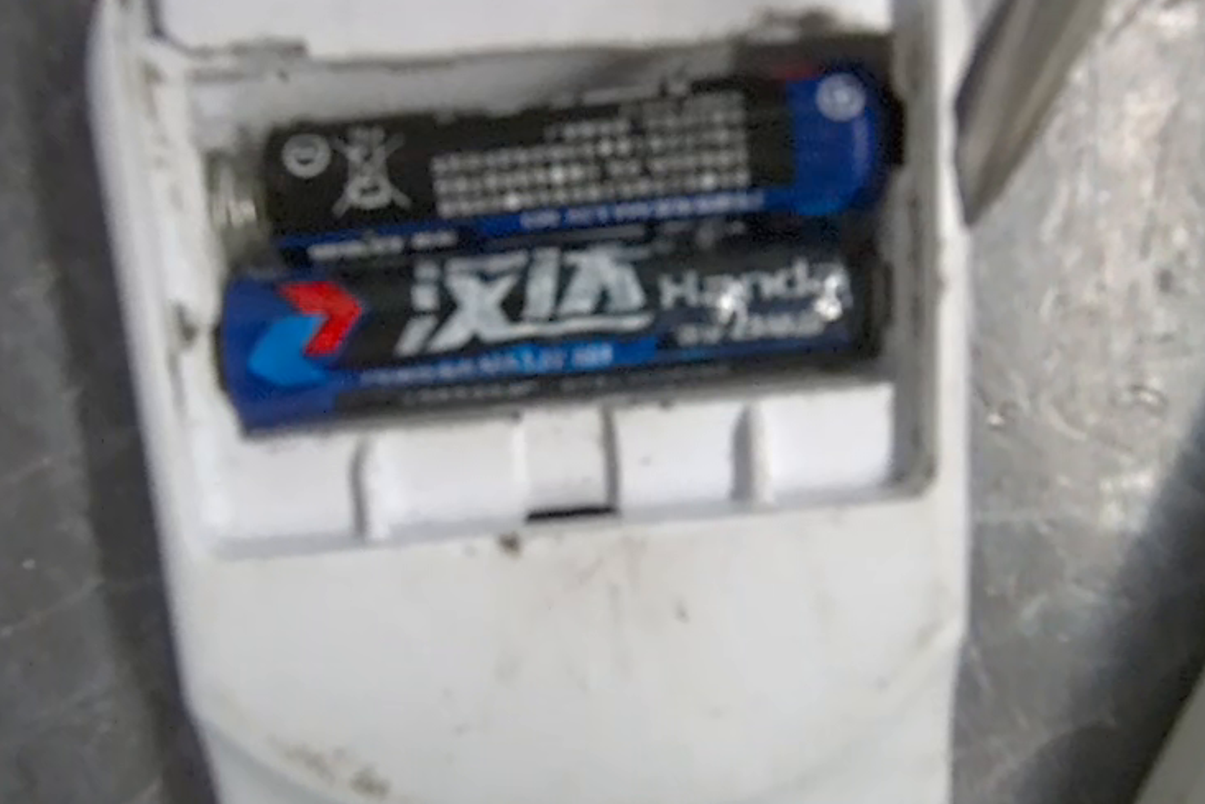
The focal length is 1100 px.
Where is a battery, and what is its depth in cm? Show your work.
Location: (540, 319)
Opposite edges: (219, 356), (879, 280)
Span in pixels = √((879 − 219)² + (356 − 280)²) = 664 px
Real span ≈ 4.5 cm
Depth = focal length × real span / span in pixels = 1100 × 4.5 / 664 = 7.5 cm
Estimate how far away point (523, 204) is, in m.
0.07
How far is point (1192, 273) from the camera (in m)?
0.09
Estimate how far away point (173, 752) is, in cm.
9.5
